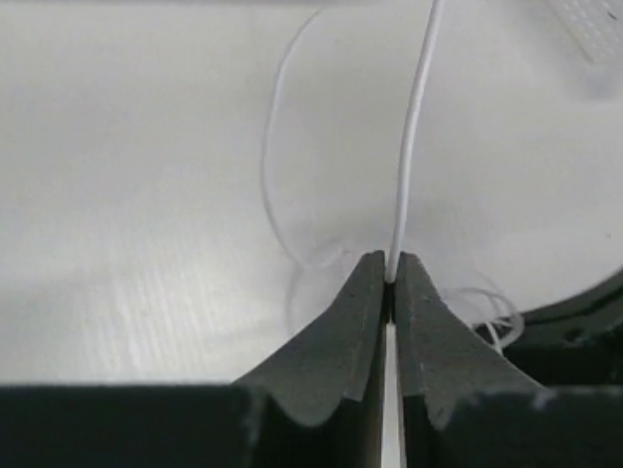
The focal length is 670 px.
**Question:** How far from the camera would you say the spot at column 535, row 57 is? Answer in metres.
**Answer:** Approx. 0.526 m.

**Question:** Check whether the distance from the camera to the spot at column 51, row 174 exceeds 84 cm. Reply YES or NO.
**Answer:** NO.

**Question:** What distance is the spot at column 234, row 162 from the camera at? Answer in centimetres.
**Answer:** Approx. 40.5 cm.

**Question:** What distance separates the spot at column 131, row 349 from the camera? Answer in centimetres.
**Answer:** Approx. 36.9 cm.

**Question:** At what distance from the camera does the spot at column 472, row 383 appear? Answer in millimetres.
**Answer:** Approx. 77 mm.

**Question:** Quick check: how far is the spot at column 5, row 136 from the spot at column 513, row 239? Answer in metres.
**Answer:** Approx. 0.338 m.

